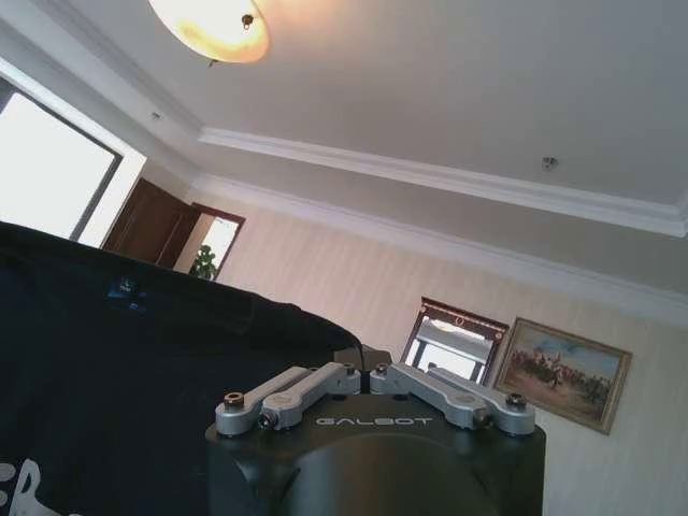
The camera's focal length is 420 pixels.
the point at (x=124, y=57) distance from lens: 3164 mm
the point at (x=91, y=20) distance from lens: 2837 mm
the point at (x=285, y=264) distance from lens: 4309 mm
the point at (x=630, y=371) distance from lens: 2860 mm
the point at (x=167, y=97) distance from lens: 3573 mm
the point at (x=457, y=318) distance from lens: 3375 mm
